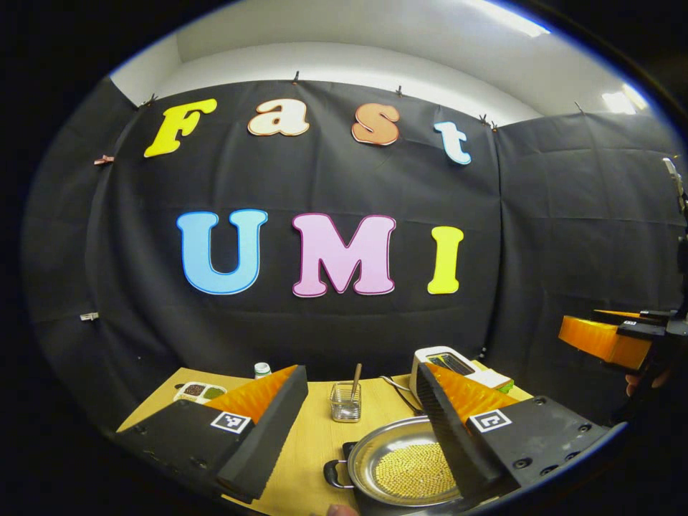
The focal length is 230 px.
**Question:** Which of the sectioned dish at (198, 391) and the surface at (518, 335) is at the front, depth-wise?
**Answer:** The sectioned dish at (198, 391)

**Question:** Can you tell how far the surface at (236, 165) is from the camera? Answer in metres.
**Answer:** 0.711 m

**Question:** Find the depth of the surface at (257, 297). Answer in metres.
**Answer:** 0.729 m

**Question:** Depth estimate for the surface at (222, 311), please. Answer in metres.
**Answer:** 0.703 m

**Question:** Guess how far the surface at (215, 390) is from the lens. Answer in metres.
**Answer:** 0.520 m

